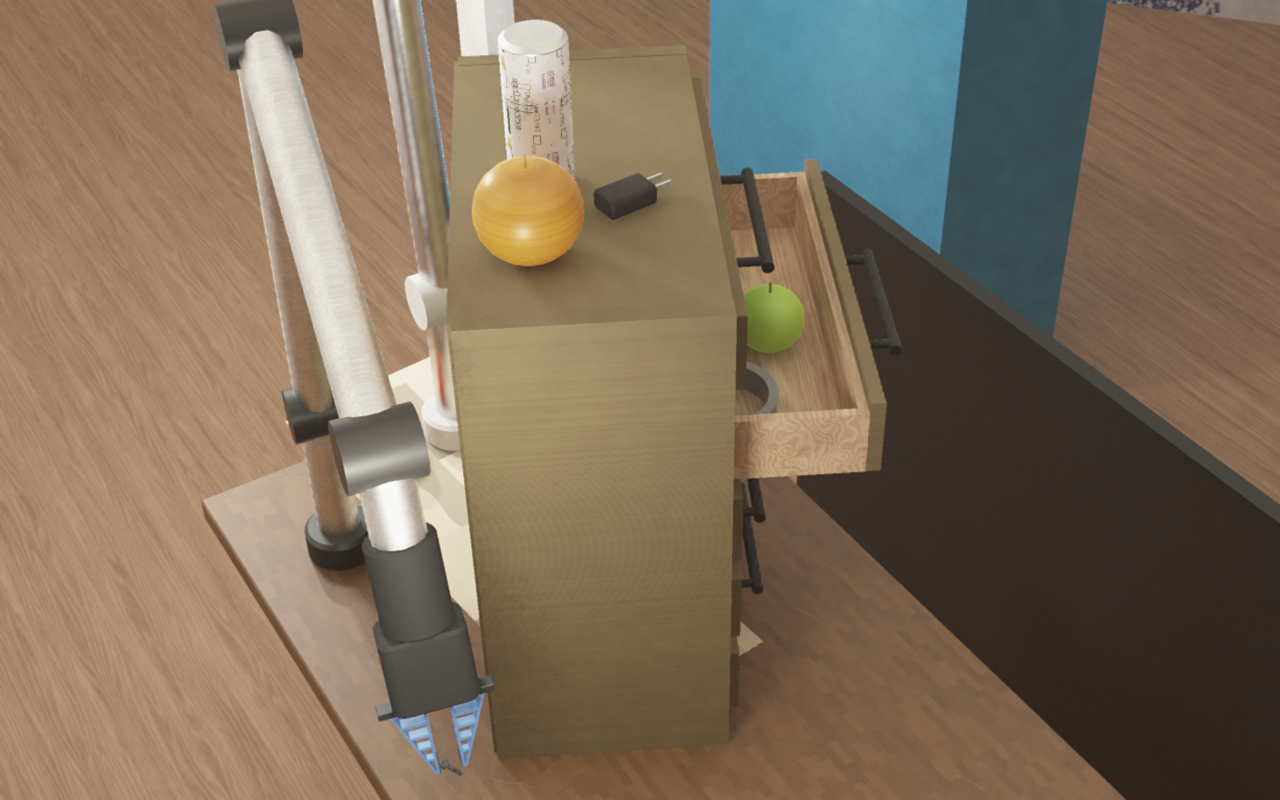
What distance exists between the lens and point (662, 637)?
1.46 meters

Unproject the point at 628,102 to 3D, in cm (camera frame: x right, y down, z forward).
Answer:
(-1.0, -25.7, 149.9)

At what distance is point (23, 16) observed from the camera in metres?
4.19

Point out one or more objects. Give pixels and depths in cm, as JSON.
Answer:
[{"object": "can", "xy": [537, 92], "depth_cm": 131.6}]

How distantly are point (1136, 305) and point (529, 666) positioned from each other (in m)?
2.03

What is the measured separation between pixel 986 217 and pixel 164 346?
1480 mm

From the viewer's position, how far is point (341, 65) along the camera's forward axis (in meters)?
3.96

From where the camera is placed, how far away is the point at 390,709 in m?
1.28

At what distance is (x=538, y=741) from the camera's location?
1.53 metres

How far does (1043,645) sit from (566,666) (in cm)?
74.1

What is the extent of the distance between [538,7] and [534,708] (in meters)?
2.93

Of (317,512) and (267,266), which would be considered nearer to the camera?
(317,512)

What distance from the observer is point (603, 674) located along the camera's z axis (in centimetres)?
148.5

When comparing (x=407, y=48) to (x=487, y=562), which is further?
(x=407, y=48)

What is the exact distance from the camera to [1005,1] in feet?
8.24

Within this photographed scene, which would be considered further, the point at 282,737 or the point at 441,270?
the point at 282,737

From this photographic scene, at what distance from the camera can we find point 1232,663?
67.50 inches

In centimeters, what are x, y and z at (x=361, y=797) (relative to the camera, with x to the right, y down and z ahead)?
(-37.7, 53.9, 234.8)
